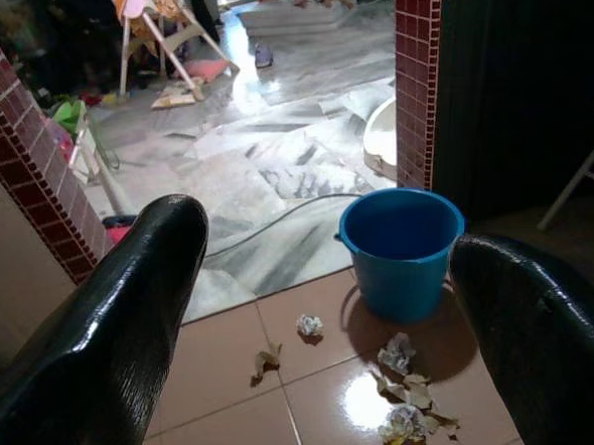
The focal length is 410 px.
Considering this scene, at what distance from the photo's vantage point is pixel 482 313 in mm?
87

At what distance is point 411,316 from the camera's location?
1000mm

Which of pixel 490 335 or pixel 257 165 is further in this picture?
pixel 257 165

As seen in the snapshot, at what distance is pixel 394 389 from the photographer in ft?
2.958

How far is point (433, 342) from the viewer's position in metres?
0.970

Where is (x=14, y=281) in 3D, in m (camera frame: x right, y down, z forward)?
(-0.644, 0.134, 0.932)

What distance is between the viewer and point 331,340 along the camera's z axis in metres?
1.019

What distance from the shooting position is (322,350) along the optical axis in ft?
3.294

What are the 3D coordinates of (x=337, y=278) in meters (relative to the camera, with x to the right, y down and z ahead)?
(0.117, 0.159, 1.168)

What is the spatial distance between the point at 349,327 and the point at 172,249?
3.301ft

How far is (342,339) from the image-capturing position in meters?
1.016

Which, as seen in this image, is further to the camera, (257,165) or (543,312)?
(257,165)

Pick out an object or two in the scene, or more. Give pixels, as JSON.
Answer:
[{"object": "bucket", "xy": [400, 248]}]

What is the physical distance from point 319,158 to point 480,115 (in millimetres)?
743

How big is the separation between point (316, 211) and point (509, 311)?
133.2 centimetres

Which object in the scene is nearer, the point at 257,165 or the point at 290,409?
the point at 290,409

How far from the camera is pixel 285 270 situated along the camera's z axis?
4.007ft

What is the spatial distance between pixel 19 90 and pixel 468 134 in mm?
1037
